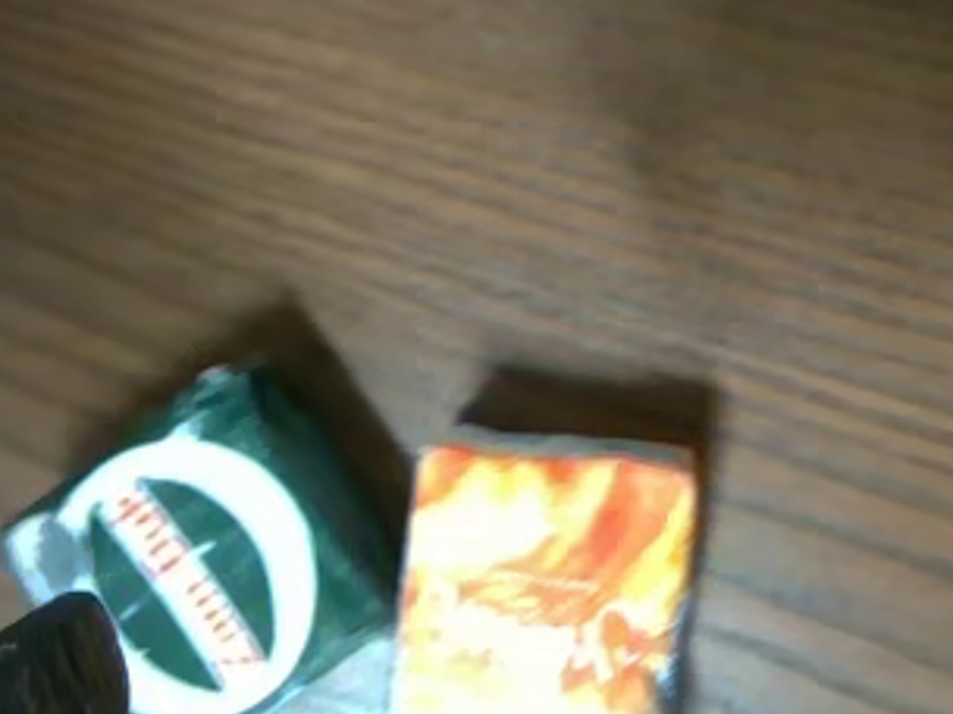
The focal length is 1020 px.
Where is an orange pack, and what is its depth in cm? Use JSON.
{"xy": [550, 521], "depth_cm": 18.8}
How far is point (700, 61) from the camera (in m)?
0.21
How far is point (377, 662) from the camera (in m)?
0.22
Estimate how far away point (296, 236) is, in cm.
22.2
